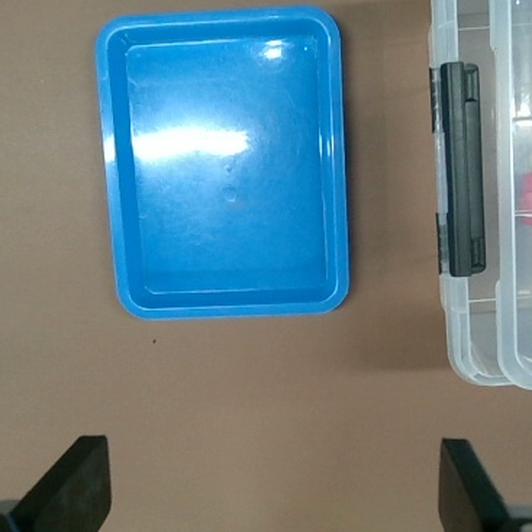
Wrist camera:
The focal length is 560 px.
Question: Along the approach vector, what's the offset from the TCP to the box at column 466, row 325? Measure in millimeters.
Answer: About 317 millimeters.

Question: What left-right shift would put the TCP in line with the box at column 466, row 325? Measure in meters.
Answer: 0.145 meters right.

